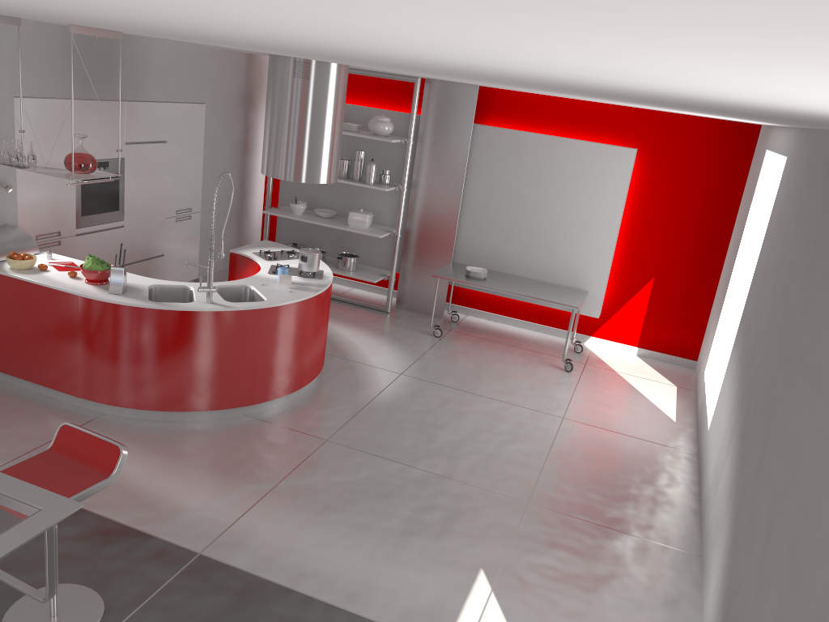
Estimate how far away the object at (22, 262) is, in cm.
523.5
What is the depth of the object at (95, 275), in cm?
515.0
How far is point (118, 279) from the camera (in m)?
4.965
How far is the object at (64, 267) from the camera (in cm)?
540.7
